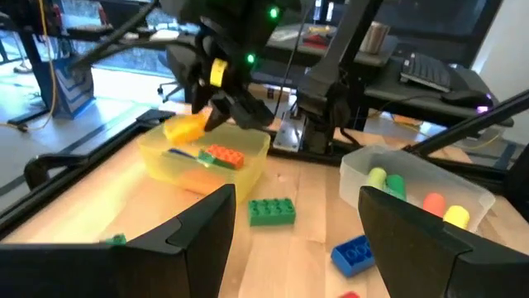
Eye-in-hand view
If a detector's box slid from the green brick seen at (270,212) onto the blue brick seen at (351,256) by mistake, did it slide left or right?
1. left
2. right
2
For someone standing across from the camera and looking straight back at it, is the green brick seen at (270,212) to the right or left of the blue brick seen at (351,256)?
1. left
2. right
2
